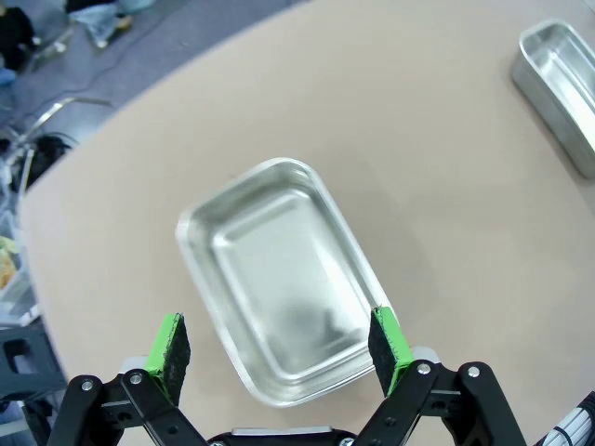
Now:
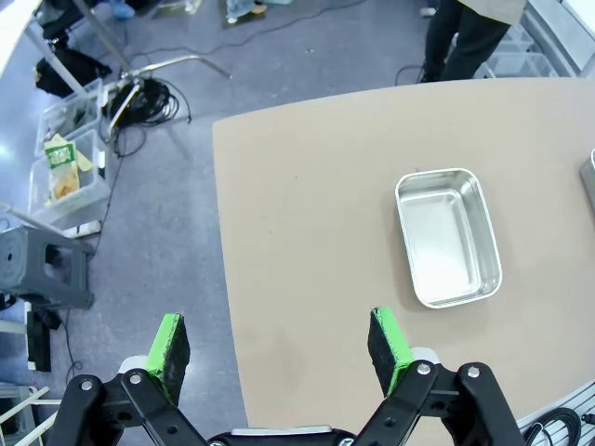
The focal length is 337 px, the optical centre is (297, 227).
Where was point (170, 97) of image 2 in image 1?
[65, 147]
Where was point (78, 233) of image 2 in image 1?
[31, 317]
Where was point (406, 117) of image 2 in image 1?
[209, 102]
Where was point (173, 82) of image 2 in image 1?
[64, 131]
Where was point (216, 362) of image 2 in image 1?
hidden
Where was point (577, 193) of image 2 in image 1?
[516, 111]
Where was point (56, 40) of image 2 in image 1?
out of view
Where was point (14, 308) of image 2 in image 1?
[10, 408]
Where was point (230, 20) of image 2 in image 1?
[100, 45]
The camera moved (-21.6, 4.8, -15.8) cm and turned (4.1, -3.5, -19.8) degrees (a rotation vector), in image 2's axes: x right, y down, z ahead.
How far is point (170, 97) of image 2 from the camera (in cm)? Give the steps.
Same point in image 1: (65, 147)
Lens distortion: too large to triangulate
Depth ≈ 168.6 cm
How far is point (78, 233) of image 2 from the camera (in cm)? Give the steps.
Same point in image 1: (31, 317)
Lens distortion: too large to triangulate
Depth ≈ 154.3 cm
